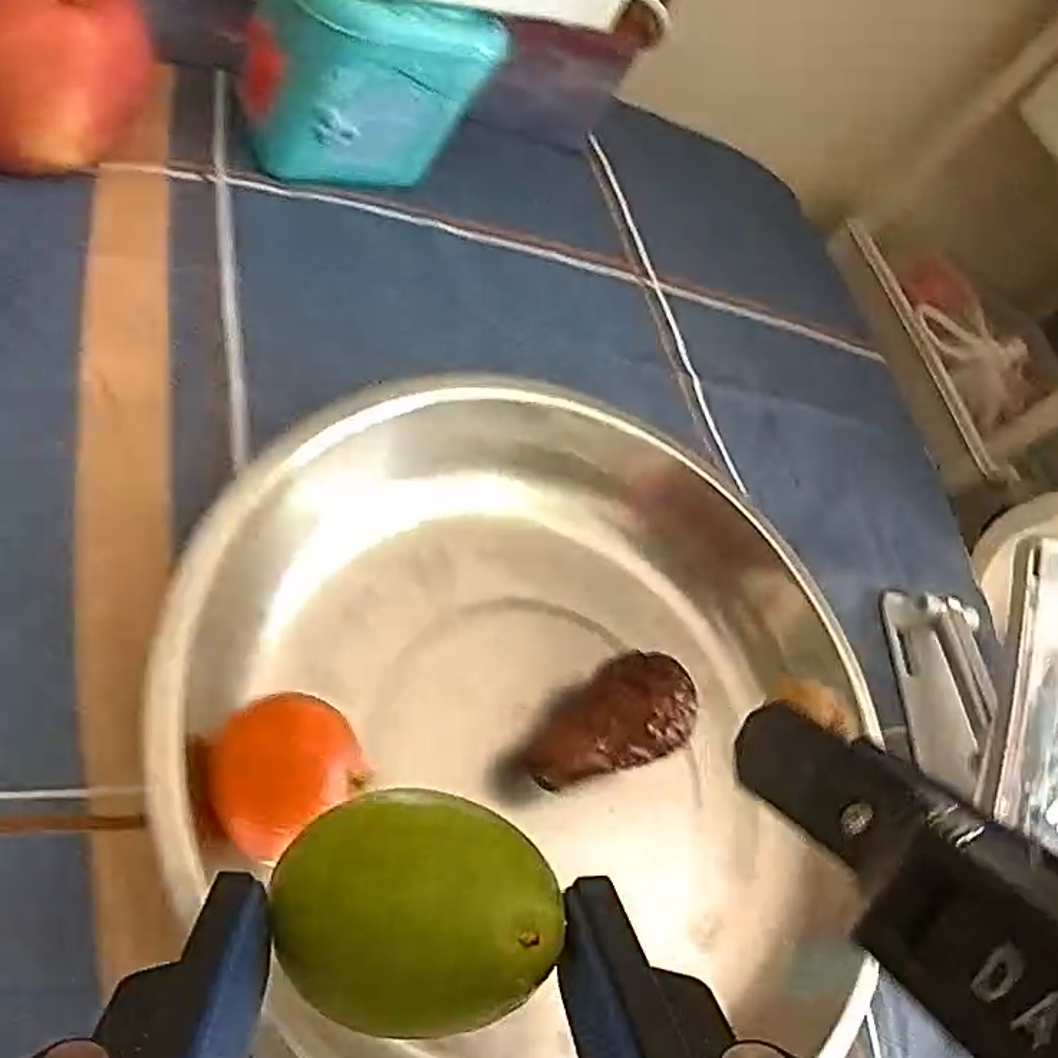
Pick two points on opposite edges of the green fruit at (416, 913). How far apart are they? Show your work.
Physical size ≈ 3.2 cm
Endpoints: (416, 790), (416, 1037)
Size in pixels = 1037 - 790 = 247 px
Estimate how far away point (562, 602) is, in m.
0.27
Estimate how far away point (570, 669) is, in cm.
26.2
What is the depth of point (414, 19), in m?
0.24
